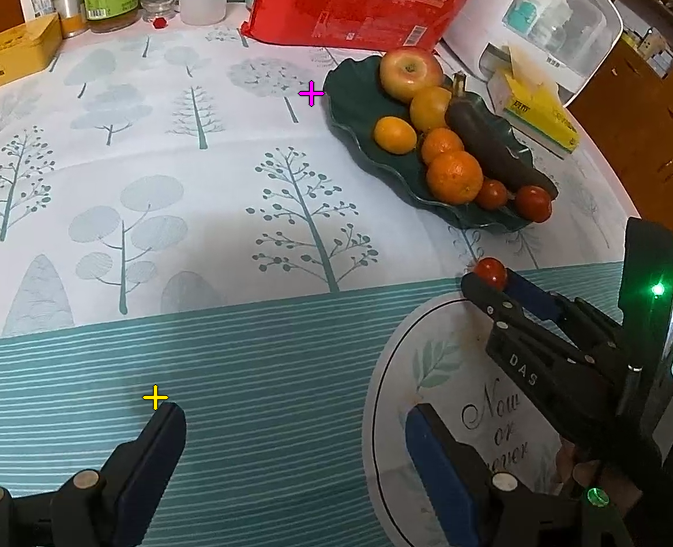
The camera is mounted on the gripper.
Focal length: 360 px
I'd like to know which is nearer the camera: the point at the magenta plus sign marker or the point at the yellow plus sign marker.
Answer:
point at the yellow plus sign marker
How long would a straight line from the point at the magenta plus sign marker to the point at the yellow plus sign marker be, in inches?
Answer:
11.8
